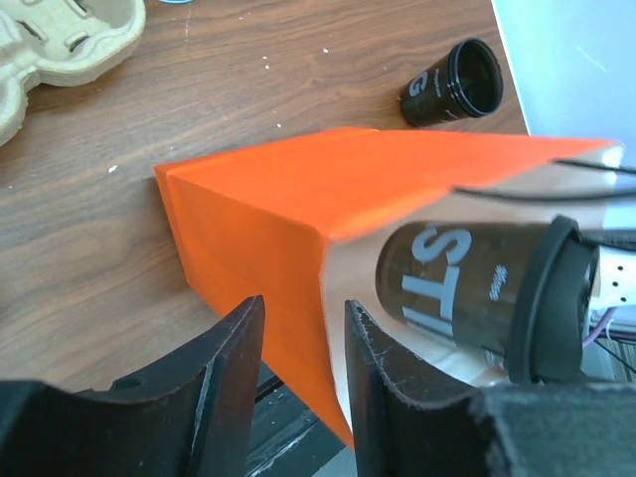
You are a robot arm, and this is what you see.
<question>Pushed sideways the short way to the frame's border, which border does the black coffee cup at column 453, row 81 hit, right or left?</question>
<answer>right</answer>
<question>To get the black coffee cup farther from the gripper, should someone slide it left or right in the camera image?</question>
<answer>right</answer>
